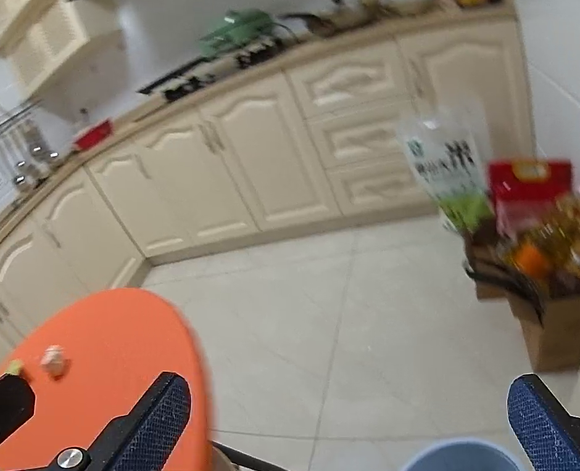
Q1. Could you estimate how far the spot at x=107, y=77 is from the camera? Measure in feet.
A1. The depth is 6.6ft.

Q2. So how far away from us is the spot at x=270, y=293 in this picture? Measure in feet.
A2. Depth: 4.9ft.

Q3. Tell me the distance from the viewpoint to the spot at x=247, y=211. Measure in feet.
A3. It's roughly 5.6ft from the lens.

Q4. How far is the spot at x=107, y=77 from the spot at x=476, y=4? Measure in feet.
A4. Roughly 6.6ft in a straight line.

